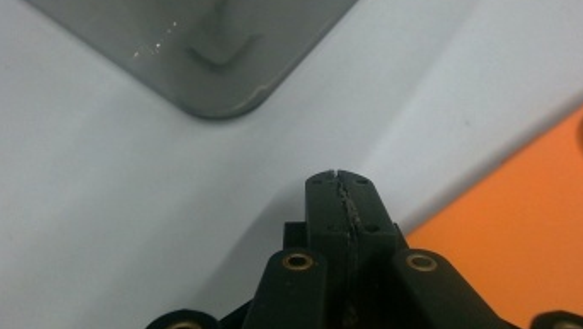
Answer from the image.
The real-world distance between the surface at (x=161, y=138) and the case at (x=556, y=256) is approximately 12 cm.
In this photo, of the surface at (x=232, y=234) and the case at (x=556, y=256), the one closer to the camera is the case at (x=556, y=256).
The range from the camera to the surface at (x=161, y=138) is 13 cm.
